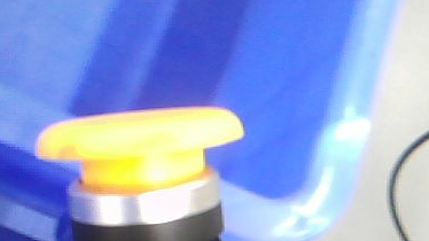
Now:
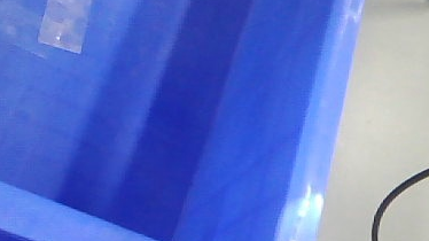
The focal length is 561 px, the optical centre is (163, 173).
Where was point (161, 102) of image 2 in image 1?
[174, 30]
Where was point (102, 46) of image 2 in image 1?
out of view
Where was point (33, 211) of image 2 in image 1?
[32, 119]
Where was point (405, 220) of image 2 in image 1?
[412, 181]
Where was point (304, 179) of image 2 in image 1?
[345, 100]
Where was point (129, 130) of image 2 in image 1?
[139, 59]
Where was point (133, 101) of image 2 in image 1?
[144, 28]
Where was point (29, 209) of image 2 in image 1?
[27, 116]
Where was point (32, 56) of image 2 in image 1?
out of view
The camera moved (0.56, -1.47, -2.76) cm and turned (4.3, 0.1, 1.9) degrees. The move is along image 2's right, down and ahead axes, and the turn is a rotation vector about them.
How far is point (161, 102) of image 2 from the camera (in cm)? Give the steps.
In image 1: (174, 30)
Lens distortion: small
Corrected for the turn = (174, 30) rotated by (-4.3, -0.1, -1.9) degrees = (169, 74)
Parallax in y = 74 - 102 = -28 px
Pixels from centre = 74 - 173 = -99 px
Depth = (focal length * move down - pixels from centre * move ahead) / parallax = (561 * (-1.47) - (-99) * (-2.76)) / (-28) = (-824.67 - 273.24) / (-28) = -1097.91 / (-28) = 39.2 cm
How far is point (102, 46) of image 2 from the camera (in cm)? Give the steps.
In image 1: out of view, so can't triangulate
Estimated depth ~ 40.2 cm
